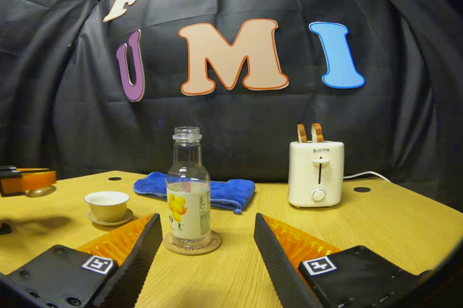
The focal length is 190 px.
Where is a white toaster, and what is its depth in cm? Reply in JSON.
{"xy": [315, 178], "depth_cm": 36.5}
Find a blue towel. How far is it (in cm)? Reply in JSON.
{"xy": [232, 193], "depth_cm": 45.0}
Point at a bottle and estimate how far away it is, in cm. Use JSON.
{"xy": [187, 173], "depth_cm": 25.0}
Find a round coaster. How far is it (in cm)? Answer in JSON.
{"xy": [216, 239], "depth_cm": 28.3}
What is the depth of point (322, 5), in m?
0.504
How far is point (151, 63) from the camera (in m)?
0.715
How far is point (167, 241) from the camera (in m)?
0.271
